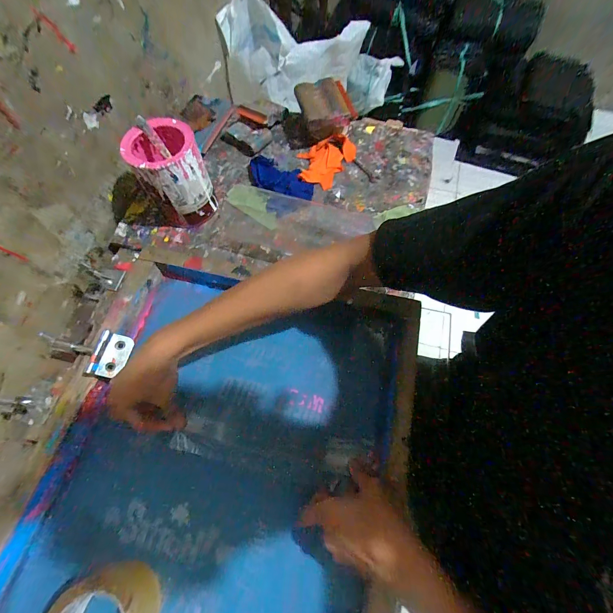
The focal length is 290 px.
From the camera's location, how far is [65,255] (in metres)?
0.480

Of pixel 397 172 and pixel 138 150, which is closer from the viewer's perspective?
pixel 138 150

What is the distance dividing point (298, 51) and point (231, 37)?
0.562 feet

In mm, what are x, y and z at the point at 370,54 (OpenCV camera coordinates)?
(307, -1214, 1412)

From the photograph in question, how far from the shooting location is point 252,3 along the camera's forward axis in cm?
77.5

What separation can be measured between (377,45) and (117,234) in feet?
4.981

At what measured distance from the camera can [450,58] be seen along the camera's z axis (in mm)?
1424

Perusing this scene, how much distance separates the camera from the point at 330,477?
372 millimetres

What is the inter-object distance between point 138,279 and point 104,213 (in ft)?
0.577

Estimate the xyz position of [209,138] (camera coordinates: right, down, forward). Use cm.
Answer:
(-21.0, -36.6, 63.6)

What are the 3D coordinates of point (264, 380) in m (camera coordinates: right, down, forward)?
(-0.062, 0.110, 0.436)

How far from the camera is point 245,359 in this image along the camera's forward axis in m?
0.448

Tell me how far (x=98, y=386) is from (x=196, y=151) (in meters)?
0.383

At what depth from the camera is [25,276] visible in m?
0.434

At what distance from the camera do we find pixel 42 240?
443 mm

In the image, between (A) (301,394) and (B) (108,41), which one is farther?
(B) (108,41)

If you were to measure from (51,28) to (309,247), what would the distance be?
0.457 meters

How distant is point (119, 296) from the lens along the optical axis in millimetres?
460

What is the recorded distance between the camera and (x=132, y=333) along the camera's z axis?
17.10 inches

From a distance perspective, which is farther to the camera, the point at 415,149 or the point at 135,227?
the point at 415,149

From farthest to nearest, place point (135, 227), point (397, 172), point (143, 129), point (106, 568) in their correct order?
point (397, 172)
point (135, 227)
point (143, 129)
point (106, 568)

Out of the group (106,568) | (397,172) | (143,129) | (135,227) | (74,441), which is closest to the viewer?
(106,568)

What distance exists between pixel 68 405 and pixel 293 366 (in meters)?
0.309
